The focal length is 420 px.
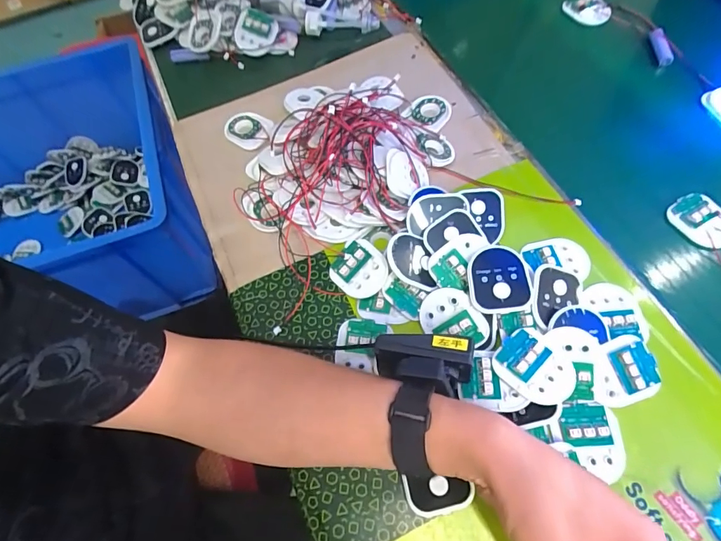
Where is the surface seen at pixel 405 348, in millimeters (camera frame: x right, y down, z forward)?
(32, 56, 297)

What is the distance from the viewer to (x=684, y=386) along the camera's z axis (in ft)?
1.080

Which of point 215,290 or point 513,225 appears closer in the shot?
point 513,225

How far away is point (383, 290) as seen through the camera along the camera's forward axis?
0.377 meters

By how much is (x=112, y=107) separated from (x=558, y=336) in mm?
886

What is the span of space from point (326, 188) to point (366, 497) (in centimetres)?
27.9

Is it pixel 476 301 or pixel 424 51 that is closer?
pixel 476 301

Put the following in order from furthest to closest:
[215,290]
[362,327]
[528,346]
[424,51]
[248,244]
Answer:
[215,290] > [424,51] > [248,244] > [362,327] > [528,346]

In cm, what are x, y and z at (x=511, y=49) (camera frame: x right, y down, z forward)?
(40.4, -58.9, 111.3)

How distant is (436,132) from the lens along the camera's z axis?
18.48 inches

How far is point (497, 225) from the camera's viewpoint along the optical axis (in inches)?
15.89

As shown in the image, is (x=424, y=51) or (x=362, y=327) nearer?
(x=362, y=327)

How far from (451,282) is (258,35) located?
45.2 centimetres

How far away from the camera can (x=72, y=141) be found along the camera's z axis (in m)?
0.858

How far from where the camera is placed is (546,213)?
0.424 metres

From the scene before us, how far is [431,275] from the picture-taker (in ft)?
1.214

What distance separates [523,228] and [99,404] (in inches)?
15.86

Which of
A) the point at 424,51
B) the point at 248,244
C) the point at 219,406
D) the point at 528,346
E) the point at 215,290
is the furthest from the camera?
the point at 215,290

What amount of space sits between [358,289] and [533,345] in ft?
0.505

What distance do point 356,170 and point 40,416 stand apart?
0.315 metres

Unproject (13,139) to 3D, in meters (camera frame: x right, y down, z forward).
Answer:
(-0.674, -0.254, 0.808)

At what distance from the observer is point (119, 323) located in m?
0.291

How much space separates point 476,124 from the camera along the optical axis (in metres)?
0.477
